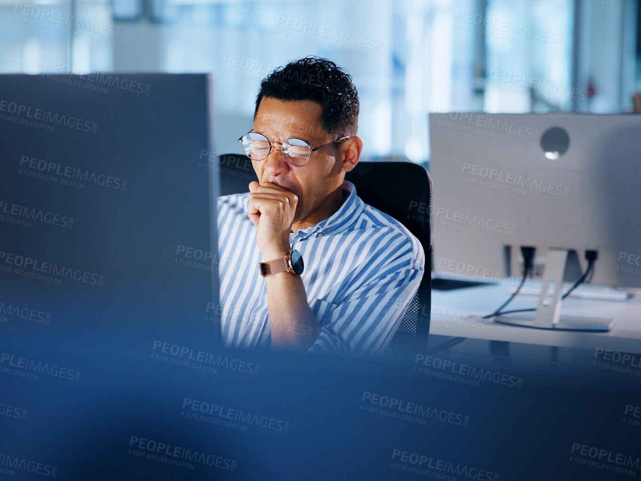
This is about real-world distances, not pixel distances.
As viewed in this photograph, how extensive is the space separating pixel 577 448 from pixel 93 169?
0.59m

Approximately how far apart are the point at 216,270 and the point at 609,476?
443mm

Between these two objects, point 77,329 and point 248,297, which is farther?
point 248,297

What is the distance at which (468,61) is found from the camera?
550 centimetres

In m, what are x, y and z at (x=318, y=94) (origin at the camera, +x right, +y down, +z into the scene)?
(-0.01, -0.30, 1.54)

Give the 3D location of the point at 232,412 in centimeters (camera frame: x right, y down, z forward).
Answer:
(-9, 17, 73)

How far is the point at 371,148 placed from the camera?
202 inches

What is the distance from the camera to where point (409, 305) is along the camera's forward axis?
1.67 meters

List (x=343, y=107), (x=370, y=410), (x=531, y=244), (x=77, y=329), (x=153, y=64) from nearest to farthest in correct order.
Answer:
(x=370, y=410) < (x=77, y=329) < (x=343, y=107) < (x=531, y=244) < (x=153, y=64)

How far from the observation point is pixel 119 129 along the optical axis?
2.67 feet

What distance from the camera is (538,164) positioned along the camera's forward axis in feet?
6.31

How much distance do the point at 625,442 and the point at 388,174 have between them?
1.06 m

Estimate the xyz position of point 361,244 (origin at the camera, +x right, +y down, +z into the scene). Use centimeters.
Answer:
(9, 1, 160)

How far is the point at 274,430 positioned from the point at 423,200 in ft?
3.43

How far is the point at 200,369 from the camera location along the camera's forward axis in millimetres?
735

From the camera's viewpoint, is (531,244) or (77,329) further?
(531,244)

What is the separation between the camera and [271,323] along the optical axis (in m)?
1.43

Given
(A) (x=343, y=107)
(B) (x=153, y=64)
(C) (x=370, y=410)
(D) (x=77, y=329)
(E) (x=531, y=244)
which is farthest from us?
(B) (x=153, y=64)

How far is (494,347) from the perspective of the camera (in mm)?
1783

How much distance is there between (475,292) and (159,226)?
1.80 meters

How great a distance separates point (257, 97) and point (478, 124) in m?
0.66

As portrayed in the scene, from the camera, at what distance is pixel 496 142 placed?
194 centimetres

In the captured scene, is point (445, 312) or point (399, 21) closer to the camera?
point (445, 312)
